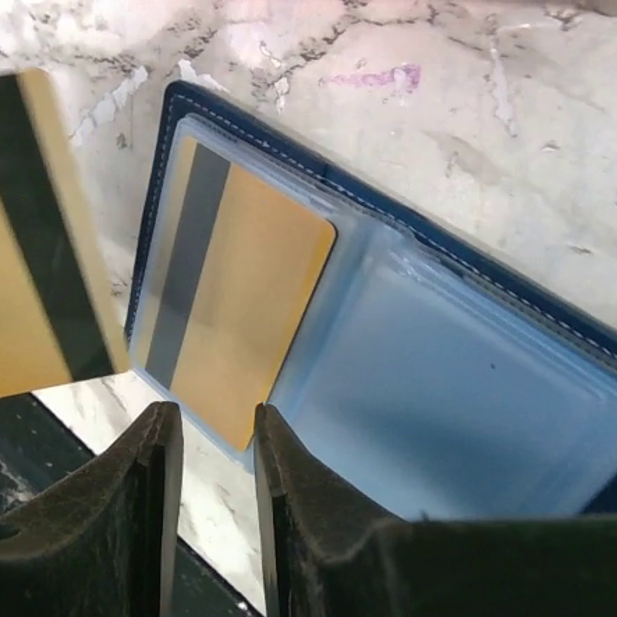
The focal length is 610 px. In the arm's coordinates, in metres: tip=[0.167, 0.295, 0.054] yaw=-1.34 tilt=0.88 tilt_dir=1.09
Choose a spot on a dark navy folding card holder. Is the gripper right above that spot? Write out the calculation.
Dark navy folding card holder: pixel (470, 397)
Where the gripper would land: (290, 378)
Gap right in the picture ≈ 0.050 m
Gap up in the picture ≈ 0.010 m, after correcting for the viewing angle (in raw pixels, the point is below the landing spot)
Picture right, in the arm's axes = (cos(yaw), sin(yaw)) = (cos(-1.34), sin(-1.34)) = (0.229, -0.973)
Picture up, in the arm's axes = (-sin(yaw), cos(yaw)) = (0.973, 0.229)
Move = gap right * picture right + gap up * picture up = 0.050 * (0.229, -0.973) + 0.010 * (0.973, 0.229) = (0.021, -0.046) m
New position = tip + move = (0.167, 0.295) + (0.021, -0.046) = (0.188, 0.249) m
Length of the move = sqrt(0.021^2 + (-0.046)^2) = 0.051 m
Lined up (within 0.02 m)? 0.051 >= 0.02, so no
